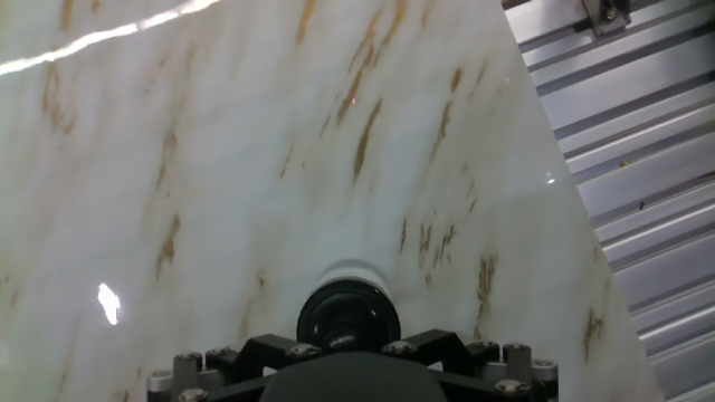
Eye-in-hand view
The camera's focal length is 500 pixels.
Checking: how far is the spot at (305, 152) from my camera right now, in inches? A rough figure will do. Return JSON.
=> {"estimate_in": 17}
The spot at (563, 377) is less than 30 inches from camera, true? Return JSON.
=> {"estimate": true}
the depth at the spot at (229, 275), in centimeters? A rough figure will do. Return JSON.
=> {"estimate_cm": 42}
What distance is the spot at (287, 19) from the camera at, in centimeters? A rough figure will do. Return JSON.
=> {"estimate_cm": 43}
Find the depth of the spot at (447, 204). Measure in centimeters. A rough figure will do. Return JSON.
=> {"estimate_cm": 42}
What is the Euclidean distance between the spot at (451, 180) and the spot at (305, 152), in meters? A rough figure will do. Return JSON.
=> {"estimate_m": 0.13}
